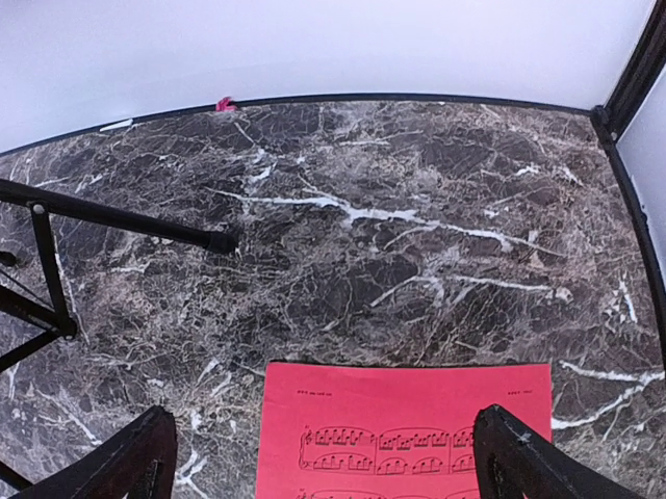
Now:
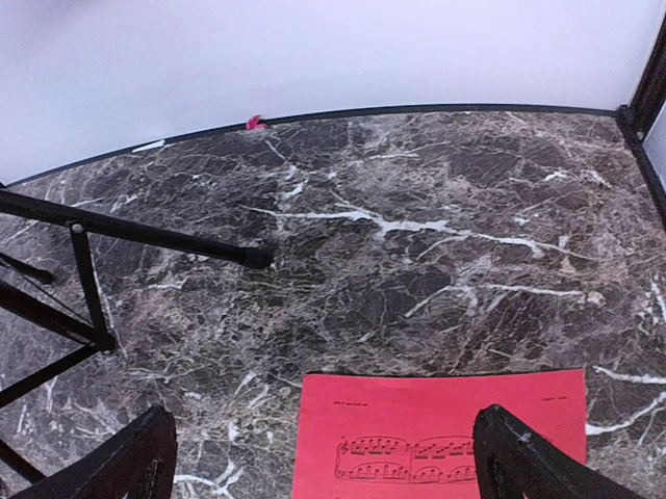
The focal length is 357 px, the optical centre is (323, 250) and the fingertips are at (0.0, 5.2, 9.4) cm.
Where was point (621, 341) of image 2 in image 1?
[588, 337]
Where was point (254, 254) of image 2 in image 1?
[219, 238]
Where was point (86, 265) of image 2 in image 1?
[47, 247]
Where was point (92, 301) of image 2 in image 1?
[53, 285]
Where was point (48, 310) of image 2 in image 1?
[10, 294]
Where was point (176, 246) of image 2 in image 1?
[140, 229]
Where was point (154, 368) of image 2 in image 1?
[116, 354]
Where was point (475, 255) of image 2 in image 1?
[443, 246]
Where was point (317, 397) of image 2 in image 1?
[280, 386]
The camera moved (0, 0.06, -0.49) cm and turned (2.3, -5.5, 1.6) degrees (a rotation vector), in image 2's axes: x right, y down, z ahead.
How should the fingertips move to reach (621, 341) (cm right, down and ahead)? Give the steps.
In image 1: (588, 337)
Lens distortion: too large to triangulate
Estimated depth ≈ 20.4 cm
Right of the camera ≈ 23.2 cm
Down from the camera ≈ 7.1 cm
From the fingertips = (right, down, depth) − fingertips = (23.2, 7.1, 20.4) − (0.0, 5.2, 9.4) = (23.2, 1.9, 11.0) cm
Is that point where the fingertips would close? no
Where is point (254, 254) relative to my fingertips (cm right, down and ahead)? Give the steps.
In image 1: (219, 238)
Lens distortion: small
Without the rotation = (219, 238) rotated by (-2.3, 5.5, -1.6) degrees = (255, 255)
Shift in x = 255 − 254 = 1 px, too small to triangulate
Estimated depth ≈ 28.9 cm
Right of the camera = (x − centre x) × depth / focal length = (254 − 323) × 28.9 / 357 = -5.6 cm
Down from the camera = (y − centre y) × depth / focal length = (254 − 250) × 28.9 / 357 = 0.3 cm
From the fingertips = (right, down, depth) − fingertips = (-5.6, 0.3, 28.9) − (0.0, 5.2, 9.4) = (-5.6, -4.9, 19.5) cm
Is that point where the fingertips would close? no
